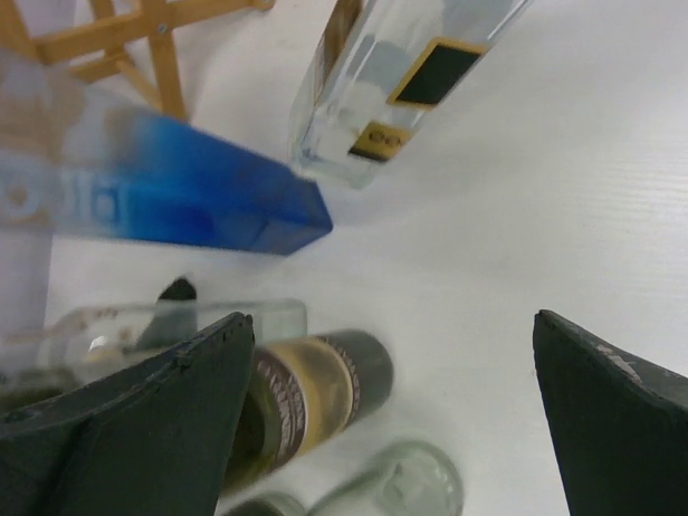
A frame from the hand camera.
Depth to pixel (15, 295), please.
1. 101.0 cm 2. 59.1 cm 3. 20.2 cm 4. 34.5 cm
2.
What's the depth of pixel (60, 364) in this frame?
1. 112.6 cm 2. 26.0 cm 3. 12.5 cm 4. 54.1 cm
2.
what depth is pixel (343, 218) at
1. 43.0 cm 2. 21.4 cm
1.
